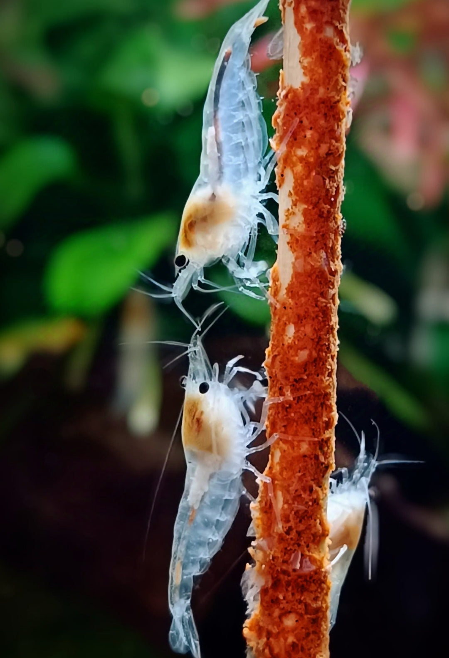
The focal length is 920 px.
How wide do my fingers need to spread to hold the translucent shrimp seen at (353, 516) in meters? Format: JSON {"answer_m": 0.004}
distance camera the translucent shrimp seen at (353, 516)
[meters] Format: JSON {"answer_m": 0.069}
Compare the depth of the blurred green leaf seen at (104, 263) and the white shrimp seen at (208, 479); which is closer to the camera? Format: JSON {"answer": "white shrimp"}
